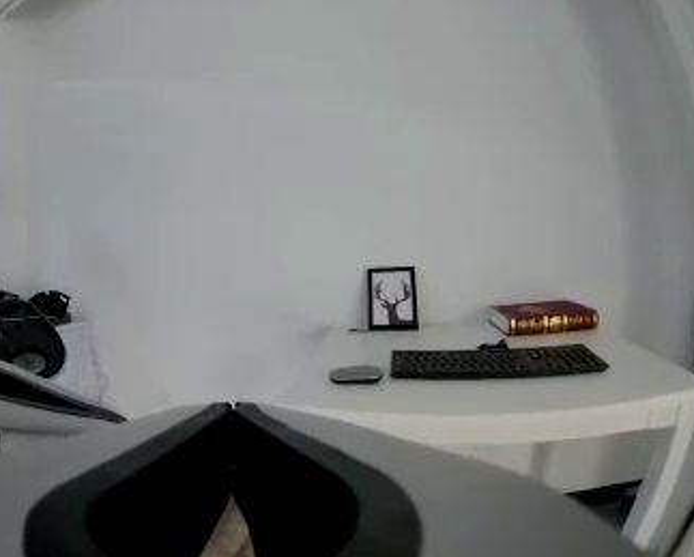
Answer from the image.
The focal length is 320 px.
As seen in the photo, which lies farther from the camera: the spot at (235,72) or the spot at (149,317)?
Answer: The spot at (149,317)
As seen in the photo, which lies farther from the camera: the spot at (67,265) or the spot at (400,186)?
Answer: The spot at (67,265)
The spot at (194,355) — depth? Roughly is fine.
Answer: Approx. 125 centimeters
